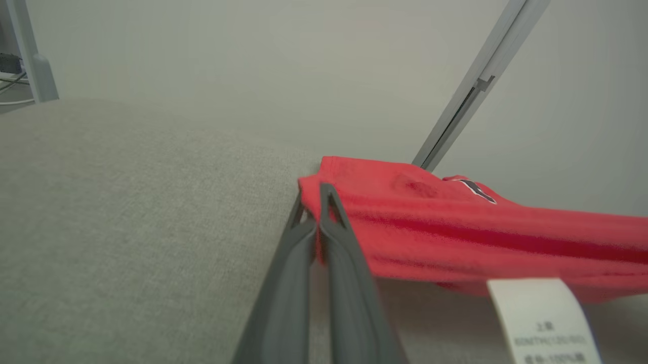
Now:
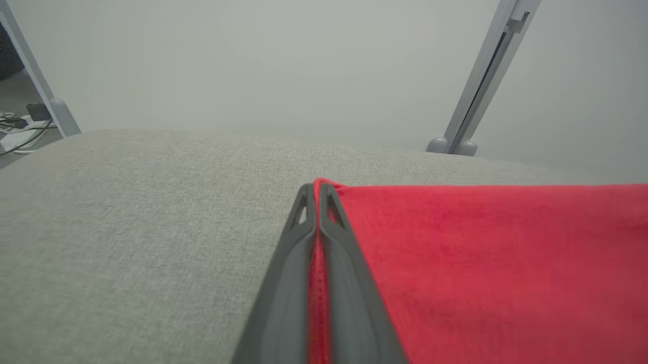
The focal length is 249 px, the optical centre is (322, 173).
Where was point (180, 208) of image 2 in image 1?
[186, 183]
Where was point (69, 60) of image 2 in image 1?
[65, 21]
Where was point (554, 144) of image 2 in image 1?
[499, 188]
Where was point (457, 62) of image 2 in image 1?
[431, 104]
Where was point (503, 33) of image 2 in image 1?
[472, 88]
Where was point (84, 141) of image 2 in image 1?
[84, 106]
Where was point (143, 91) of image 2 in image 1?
[136, 68]
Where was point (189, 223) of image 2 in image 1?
[194, 197]
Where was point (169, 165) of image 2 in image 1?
[173, 144]
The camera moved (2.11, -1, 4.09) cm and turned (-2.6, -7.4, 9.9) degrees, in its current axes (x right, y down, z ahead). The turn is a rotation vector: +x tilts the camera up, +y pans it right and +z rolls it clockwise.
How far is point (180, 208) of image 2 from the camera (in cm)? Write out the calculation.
In image 1: (186, 183)
Lens distortion: small
Corrected for the turn = (186, 183) rotated by (2.6, 7.4, -9.9) degrees = (228, 191)
Disparity in x = 228 - 180 = 48 px
Pixels from centre = 228 - 322 = -94 px
Depth = (focal length · move right - pixels from centre · move ahead) / disparity = (249 · 2.11 - (-94) · 4.09) / 48 = (525.39 - (-384.46)) / 48 = 909.85 / 48 = 19.0 cm
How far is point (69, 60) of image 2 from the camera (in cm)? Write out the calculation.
In image 1: (65, 21)
Lens distortion: too large to triangulate
Depth ≈ 54.9 cm
